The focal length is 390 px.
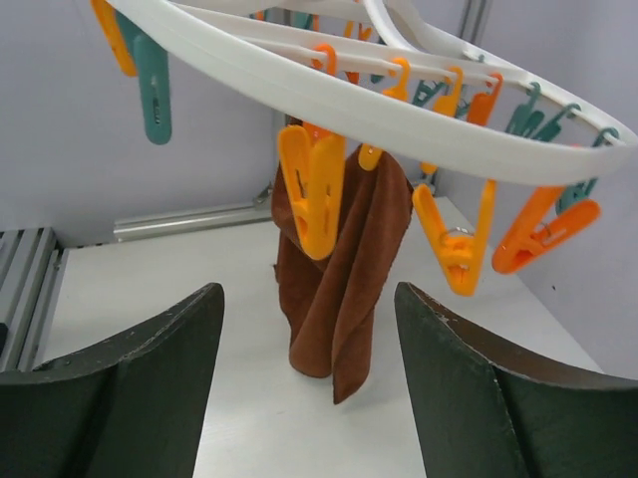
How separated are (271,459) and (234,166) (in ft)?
1.562

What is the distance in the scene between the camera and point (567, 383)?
0.062m

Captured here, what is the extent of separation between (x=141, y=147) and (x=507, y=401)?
0.672m

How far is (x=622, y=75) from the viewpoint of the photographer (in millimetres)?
433

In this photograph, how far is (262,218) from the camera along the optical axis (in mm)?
711

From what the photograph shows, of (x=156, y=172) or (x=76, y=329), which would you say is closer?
(x=76, y=329)

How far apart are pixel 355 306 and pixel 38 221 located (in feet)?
1.990

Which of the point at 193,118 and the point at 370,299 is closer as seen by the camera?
the point at 370,299

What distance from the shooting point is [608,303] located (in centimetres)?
49.7

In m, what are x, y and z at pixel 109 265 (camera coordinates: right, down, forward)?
(-0.329, 0.036, 0.609)

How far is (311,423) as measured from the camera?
445 millimetres

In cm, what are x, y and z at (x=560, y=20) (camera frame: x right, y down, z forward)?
(31.0, -28.5, 49.5)

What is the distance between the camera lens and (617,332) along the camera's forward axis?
490 mm

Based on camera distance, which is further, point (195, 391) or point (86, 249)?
point (86, 249)

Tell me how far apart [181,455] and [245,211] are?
0.614 metres

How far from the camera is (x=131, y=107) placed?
0.583 m

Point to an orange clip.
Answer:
(311,189)

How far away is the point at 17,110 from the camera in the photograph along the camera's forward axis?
1.781ft
